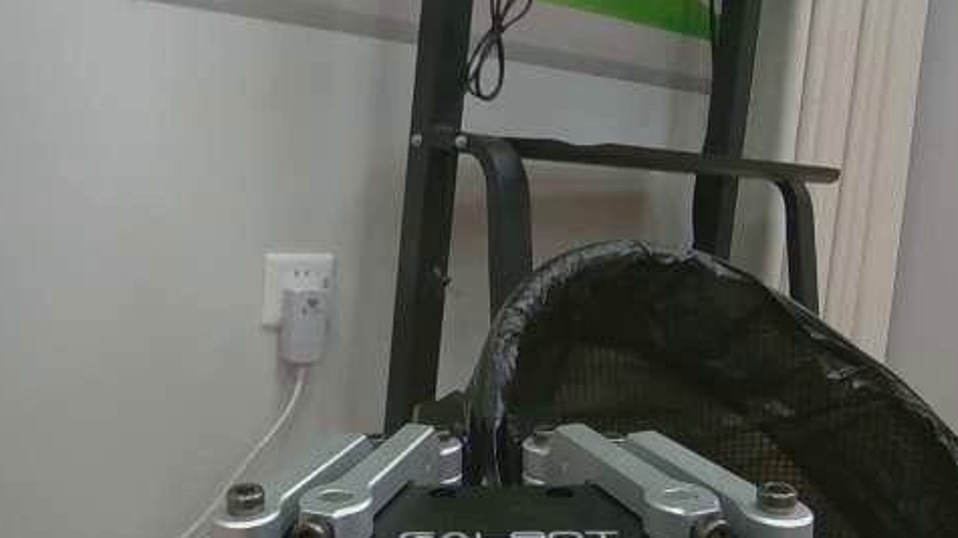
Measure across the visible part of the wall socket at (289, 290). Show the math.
True size: about 8.0 cm
Opposite edges: (263, 290), (331, 290)
Apparent size = 331 - 263 = 68 px
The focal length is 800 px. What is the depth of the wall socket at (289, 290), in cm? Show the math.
Depth = focal length * true size / apparent size = 800 * 8.0 / 68 = 94.1 cm
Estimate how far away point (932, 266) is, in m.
1.367
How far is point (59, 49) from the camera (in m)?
0.746
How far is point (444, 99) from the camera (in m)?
0.828
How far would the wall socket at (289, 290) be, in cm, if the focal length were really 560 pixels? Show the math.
Depth = focal length * true size / apparent size = 560 * 8.0 / 68 = 65.9 cm
